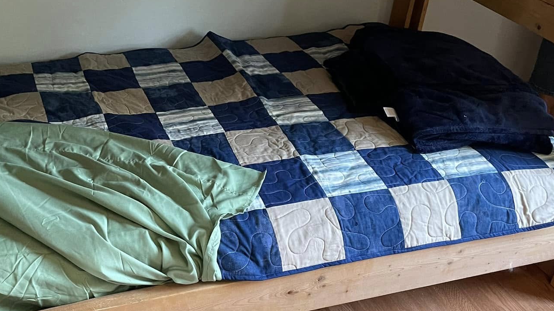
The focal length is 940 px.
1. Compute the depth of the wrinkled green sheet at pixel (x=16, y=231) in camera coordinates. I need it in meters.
Approximately 1.85m
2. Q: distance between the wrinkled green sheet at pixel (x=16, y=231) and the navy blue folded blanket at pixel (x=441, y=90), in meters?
Approximately 1.05m
